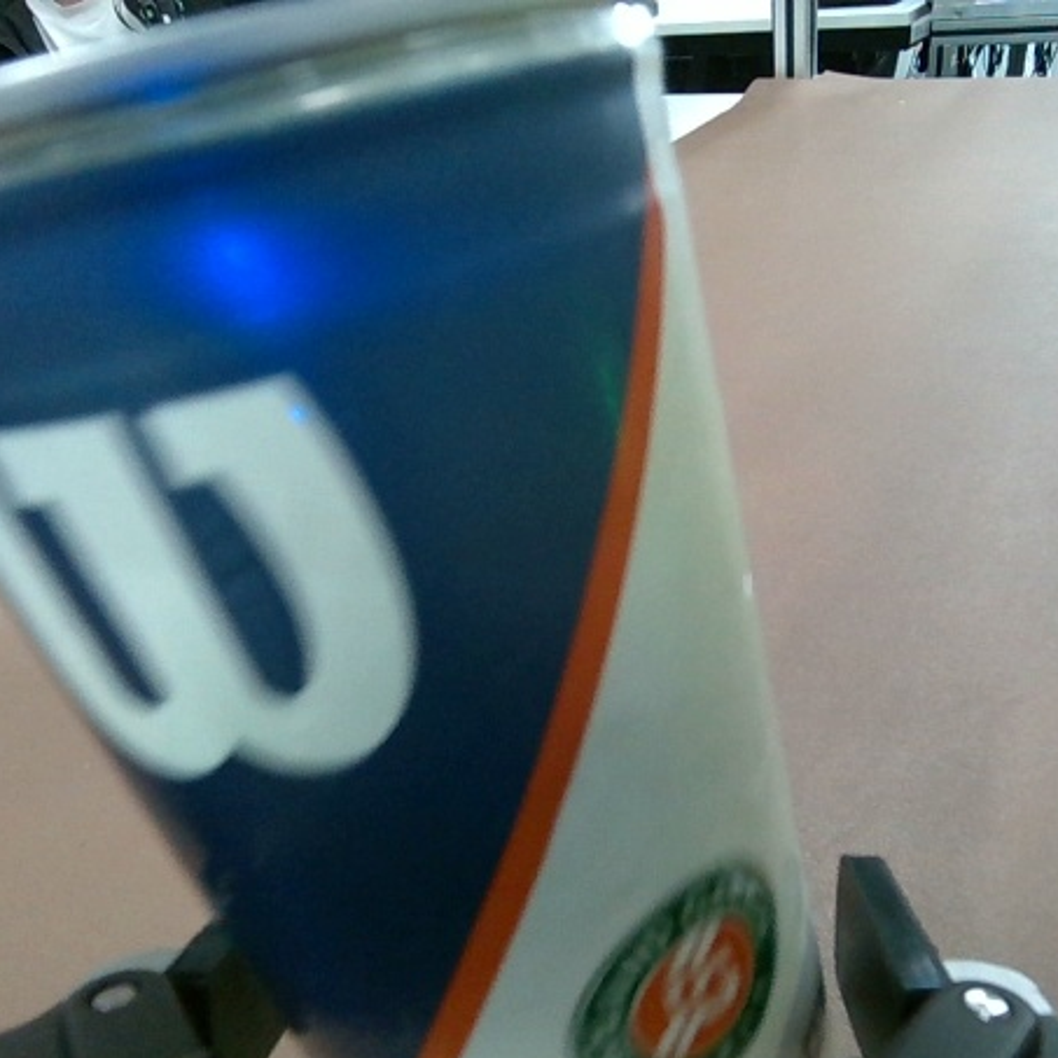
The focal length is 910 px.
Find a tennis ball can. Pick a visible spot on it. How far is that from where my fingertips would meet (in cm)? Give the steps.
Where the fingertips would meet: pixel (581, 912), depth ~ 16.4 cm
Tennis ball can: pixel (386, 608), depth ~ 8.2 cm
Ahead = object depth - fingertip depth = 8.2 - 16.4 = -8.2 cm
Right of the fingertips ~ -1.2 cm
Down from the fingertips ~ -5.9 cm
Distance = sqrt(ahead**2 + right**2 + down**2) = sqrt((-8.2)**2 + (-1.2)**2 + (-5.9)**2) = 10.2 cm
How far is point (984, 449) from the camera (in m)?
0.409
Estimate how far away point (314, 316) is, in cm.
7.2
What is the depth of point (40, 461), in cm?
7.4
